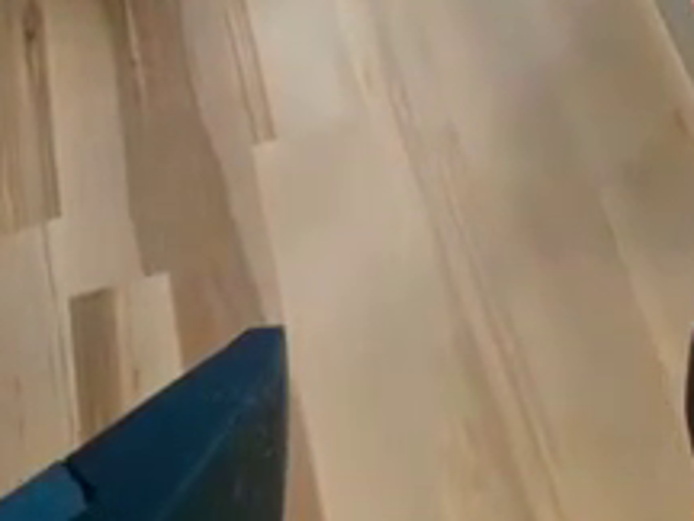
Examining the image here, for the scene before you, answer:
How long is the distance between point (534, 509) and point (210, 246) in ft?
0.56

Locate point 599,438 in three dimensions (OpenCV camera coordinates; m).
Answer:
(0.091, 0.064, 0.376)

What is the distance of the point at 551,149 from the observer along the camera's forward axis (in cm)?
42.8

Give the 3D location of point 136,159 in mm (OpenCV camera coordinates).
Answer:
(-93, -46, 469)

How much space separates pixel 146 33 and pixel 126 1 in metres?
0.02

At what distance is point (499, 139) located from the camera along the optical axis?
1.426ft

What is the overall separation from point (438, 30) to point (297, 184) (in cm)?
9.6

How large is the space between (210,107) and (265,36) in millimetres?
43

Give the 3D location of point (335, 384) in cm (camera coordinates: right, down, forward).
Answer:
(-0.4, 4.7, 40.6)

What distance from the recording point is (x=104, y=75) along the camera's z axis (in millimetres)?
492

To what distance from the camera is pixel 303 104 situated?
46.2 centimetres

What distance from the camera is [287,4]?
48.7 cm

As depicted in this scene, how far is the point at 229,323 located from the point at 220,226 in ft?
0.15

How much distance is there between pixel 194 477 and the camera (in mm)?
75

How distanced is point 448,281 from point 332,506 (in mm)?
96

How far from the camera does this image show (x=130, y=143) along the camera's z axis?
473 mm

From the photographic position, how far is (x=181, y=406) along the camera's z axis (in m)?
0.09

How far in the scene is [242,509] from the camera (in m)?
0.09
